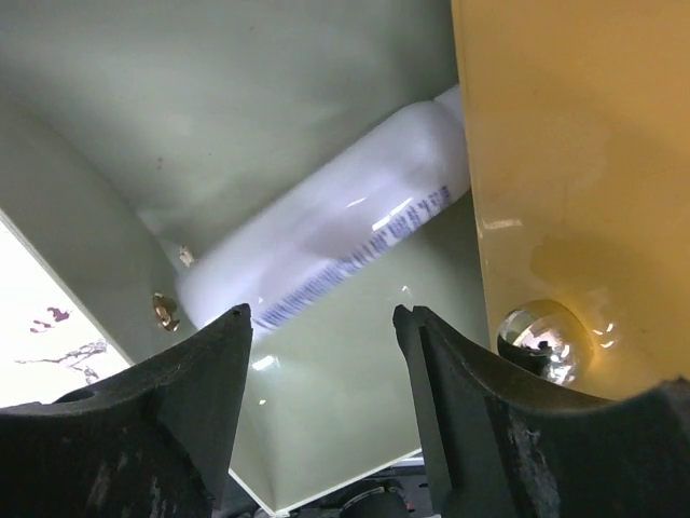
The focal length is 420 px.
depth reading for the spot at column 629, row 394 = 9.9 cm
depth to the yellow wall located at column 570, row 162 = 8.4 cm
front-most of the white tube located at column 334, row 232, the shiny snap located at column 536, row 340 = The shiny snap
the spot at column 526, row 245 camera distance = 10.9 cm
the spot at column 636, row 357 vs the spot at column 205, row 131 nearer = The spot at column 636, row 357
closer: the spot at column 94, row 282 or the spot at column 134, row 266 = The spot at column 94, row 282
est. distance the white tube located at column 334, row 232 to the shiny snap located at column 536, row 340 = 8.5 cm
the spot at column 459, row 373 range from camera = 8.6 cm
